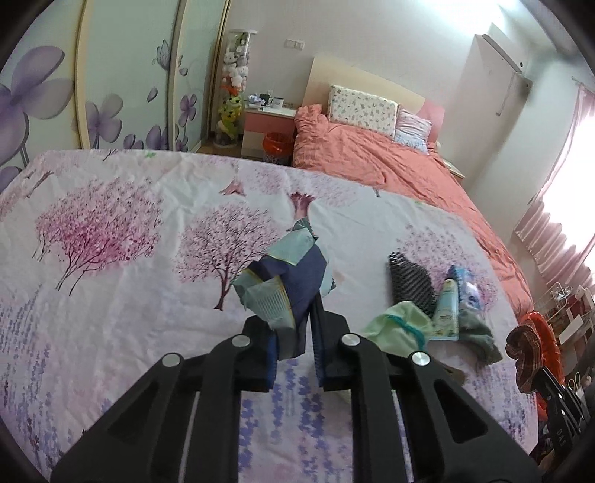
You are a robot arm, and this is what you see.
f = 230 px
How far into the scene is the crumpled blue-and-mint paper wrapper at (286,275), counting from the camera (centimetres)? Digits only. 8.7
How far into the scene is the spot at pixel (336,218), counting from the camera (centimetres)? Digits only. 32.5
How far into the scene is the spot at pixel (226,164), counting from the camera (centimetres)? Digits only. 36.2
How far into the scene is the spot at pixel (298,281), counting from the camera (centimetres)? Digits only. 8.9
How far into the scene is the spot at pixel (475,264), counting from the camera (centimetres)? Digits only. 34.3
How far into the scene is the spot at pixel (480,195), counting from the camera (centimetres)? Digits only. 232.4
